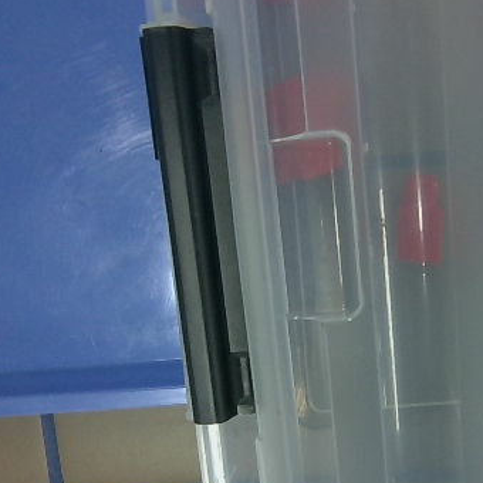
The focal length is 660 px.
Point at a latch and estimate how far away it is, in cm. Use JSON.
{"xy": [196, 218], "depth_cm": 28.6}
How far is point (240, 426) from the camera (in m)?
0.31
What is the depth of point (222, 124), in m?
0.29
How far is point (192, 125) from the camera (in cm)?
28.0
